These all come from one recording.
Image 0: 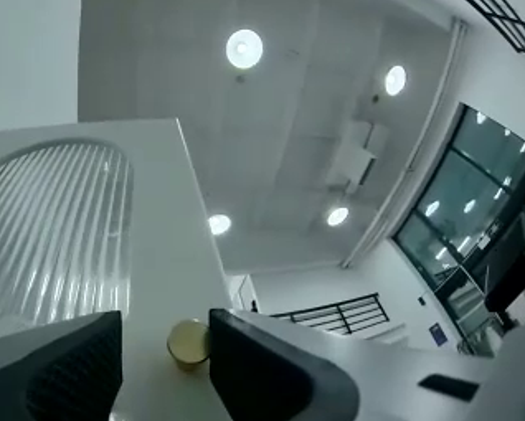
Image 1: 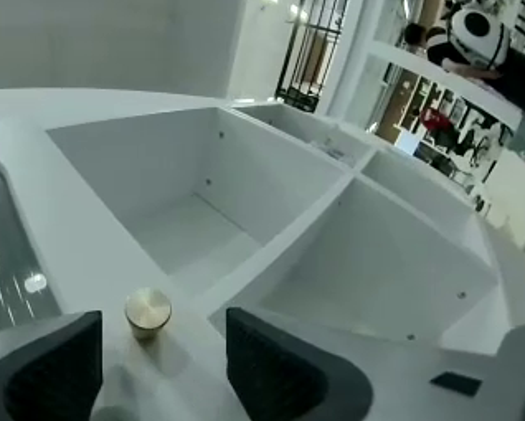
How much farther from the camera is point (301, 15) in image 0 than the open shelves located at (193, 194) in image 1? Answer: 3.44 m
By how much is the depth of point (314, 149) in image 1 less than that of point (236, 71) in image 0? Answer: 3.85 m
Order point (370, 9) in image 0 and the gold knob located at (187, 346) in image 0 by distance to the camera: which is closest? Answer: the gold knob located at (187, 346) in image 0
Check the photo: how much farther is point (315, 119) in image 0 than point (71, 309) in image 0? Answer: 5.38 m
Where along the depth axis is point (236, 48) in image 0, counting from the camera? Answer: 3.17 m
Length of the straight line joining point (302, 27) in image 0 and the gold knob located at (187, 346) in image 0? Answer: 5.48 m
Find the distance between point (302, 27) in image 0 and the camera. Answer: 4.26 m
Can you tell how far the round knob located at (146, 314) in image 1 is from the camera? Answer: 0.10 m
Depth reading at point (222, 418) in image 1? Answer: 0.11 m
